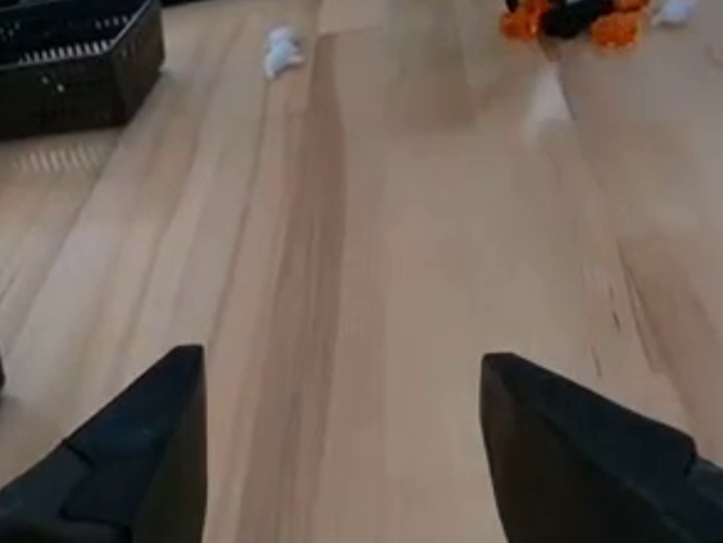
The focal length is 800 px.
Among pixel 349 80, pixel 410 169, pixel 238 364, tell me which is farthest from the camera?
pixel 349 80

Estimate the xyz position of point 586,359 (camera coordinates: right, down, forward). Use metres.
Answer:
(0.076, 0.030, 0.278)

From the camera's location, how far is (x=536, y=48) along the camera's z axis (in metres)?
0.462

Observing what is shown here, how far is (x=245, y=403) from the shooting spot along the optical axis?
288mm

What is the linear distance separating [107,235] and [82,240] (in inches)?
0.50

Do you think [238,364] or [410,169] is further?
[410,169]

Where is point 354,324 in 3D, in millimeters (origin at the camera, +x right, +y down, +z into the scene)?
(-4, 20, 311)

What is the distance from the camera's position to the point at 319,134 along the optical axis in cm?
43.2

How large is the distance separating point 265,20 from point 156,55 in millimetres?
95

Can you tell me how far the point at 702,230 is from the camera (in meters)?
0.319

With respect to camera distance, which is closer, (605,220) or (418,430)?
(418,430)

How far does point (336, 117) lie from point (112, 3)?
8.10 inches

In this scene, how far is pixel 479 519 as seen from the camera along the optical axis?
23.8 centimetres

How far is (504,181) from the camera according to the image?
0.367m

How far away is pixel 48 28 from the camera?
548 mm

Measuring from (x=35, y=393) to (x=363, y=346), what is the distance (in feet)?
0.436

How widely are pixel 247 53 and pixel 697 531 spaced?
1.676ft

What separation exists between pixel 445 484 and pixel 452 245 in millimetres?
118

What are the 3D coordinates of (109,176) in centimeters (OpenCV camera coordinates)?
(-14.1, -5.3, 43.7)

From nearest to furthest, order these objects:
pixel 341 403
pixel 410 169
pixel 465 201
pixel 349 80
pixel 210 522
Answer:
pixel 210 522, pixel 341 403, pixel 465 201, pixel 410 169, pixel 349 80

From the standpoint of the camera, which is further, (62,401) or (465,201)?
(465,201)

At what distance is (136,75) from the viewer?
0.495 meters

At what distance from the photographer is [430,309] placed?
0.310 metres
